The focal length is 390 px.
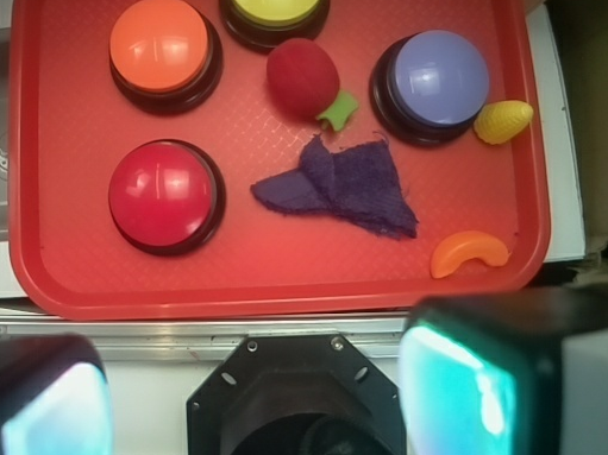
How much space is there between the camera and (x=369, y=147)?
0.969 feet

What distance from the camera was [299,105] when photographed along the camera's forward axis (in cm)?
28.0

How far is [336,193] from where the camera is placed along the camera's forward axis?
285 mm

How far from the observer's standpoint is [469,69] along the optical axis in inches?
11.32

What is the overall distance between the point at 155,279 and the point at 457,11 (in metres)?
0.332

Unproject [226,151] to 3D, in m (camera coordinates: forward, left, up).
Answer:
(0.299, 0.059, 0.059)

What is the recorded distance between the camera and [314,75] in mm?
268

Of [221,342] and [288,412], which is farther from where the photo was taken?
[221,342]

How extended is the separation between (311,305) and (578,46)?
0.314 metres

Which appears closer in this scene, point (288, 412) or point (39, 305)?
point (288, 412)

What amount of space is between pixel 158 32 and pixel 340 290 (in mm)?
228

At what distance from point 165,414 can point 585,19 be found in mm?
463

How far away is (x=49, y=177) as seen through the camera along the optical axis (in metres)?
0.281

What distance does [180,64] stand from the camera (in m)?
0.265

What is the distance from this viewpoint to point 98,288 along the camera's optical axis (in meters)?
0.282

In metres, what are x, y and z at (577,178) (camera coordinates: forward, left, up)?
(0.345, -0.235, 0.042)

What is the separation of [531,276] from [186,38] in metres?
0.312

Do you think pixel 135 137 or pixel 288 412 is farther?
pixel 135 137

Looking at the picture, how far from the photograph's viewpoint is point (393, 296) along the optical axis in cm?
29.6

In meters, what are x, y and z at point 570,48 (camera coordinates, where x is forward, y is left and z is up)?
(0.338, -0.232, 0.154)

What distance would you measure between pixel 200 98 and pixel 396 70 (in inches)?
5.73
